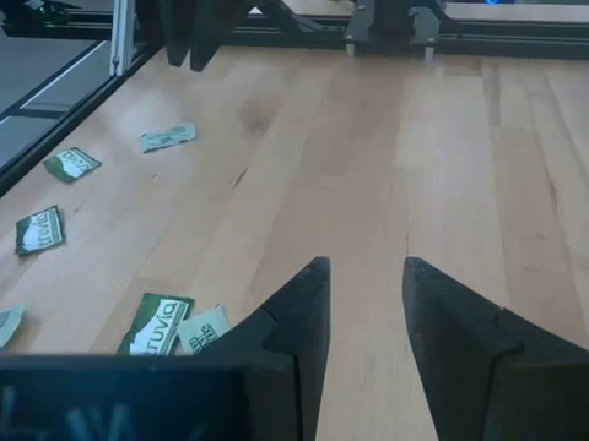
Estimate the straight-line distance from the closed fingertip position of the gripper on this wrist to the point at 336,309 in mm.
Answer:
184

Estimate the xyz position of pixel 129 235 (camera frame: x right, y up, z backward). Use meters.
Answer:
(-0.143, -0.013, -0.360)

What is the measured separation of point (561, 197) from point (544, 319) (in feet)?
0.43

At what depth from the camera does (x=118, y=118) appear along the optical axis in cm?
50.1

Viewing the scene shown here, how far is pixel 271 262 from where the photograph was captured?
322 mm

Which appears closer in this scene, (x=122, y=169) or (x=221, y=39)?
(x=221, y=39)

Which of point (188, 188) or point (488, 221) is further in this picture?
point (188, 188)

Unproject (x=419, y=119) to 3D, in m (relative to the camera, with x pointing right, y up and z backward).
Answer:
(0.140, 0.113, -0.435)

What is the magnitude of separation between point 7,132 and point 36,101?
1.089 ft

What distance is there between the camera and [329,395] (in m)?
0.24

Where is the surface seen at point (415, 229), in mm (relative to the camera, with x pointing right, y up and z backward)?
(102, -8, -328)

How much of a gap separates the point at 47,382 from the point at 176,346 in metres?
0.26

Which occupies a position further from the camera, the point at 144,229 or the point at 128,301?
the point at 144,229

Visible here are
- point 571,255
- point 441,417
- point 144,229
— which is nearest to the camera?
point 441,417

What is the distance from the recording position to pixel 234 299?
11.90 inches

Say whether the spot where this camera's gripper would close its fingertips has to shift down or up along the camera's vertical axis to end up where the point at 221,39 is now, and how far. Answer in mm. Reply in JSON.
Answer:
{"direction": "up", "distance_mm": 171}

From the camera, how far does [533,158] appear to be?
0.37 metres

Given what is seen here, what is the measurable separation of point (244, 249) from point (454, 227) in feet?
0.58

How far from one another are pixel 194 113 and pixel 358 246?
28.5 centimetres

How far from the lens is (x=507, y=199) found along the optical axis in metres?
0.34

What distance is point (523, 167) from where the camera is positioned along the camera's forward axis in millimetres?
363

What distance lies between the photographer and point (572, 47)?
0.48m

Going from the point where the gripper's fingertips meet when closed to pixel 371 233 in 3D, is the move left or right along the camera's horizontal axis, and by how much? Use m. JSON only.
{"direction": "right", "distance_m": 0.046}

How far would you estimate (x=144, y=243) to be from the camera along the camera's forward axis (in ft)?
1.16

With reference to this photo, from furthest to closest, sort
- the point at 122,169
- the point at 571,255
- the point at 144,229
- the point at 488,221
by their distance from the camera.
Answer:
1. the point at 122,169
2. the point at 144,229
3. the point at 488,221
4. the point at 571,255

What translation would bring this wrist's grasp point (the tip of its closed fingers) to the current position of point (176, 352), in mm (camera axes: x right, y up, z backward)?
(-99, -71, -169)

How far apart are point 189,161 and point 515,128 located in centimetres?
34.7
